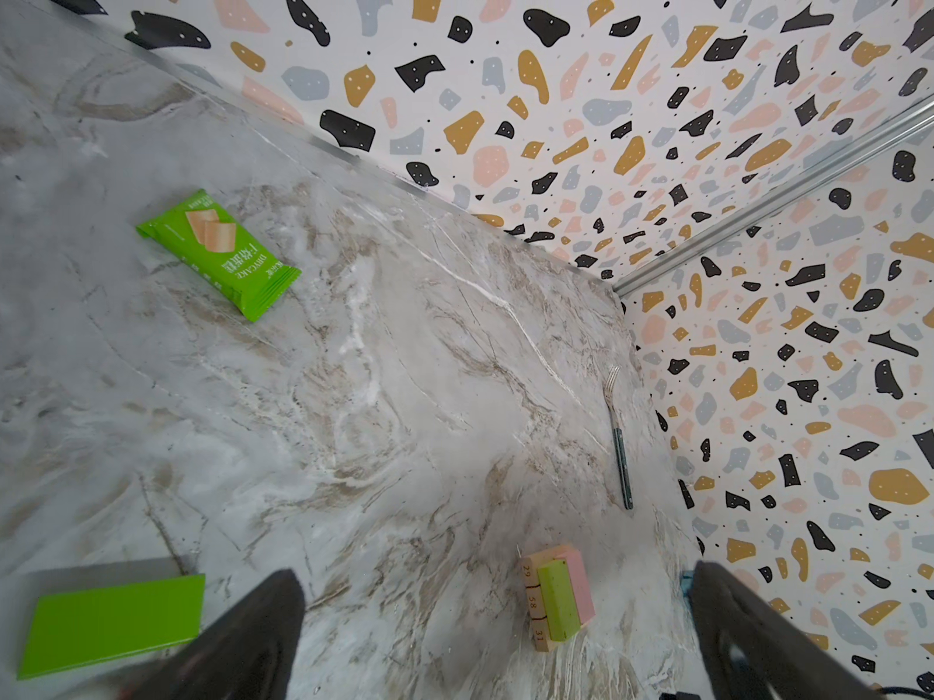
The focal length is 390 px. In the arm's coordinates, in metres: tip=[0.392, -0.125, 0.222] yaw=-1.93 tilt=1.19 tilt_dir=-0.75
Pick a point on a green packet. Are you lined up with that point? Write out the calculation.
Green packet: pixel (197, 229)
Going straight down, the gripper lands at: (232, 622)
Error right in the image ≈ -0.096 m
Error up in the image ≈ 0.212 m
Image right, in the arm's axes = (cos(yaw), sin(yaw)) = (cos(-1.93), sin(-1.93)) = (-0.352, -0.936)
Image up, in the arm's axes = (-sin(yaw), cos(yaw)) = (0.936, -0.352)
Move = error right × image right + error up × image up = -0.096 × (-0.352, -0.936) + 0.212 × (0.936, -0.352) = (0.232, 0.015) m
New position = tip + move = (0.392, -0.125) + (0.232, 0.015) = (0.624, -0.110) m
Length of the move = √(0.232² + 0.015²) = 0.232 m
Lined up (within 0.02 m)? 0.232 ≥ 0.02, so no
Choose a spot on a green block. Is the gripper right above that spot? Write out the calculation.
Green block: pixel (95, 625)
Going straight down, the gripper lands at: (232, 622)
Error right in the image ≈ -0.059 m
Error up in the image ≈ -0.002 m
Image right, in the arm's axes = (cos(yaw), sin(yaw)) = (cos(-1.93), sin(-1.93)) = (-0.352, -0.936)
Image up, in the arm's axes = (-sin(yaw), cos(yaw)) = (0.936, -0.352)
Move = error right × image right + error up × image up = -0.059 × (-0.352, -0.936) + (-0.002) × (0.936, -0.352) = (0.019, 0.056) m
New position = tip + move = (0.392, -0.125) + (0.019, 0.056) = (0.411, -0.069) m
Length of the move = √(0.019² + 0.056²) = 0.059 m
Lined up (within 0.02 m)? 0.059 ≥ 0.02, so no
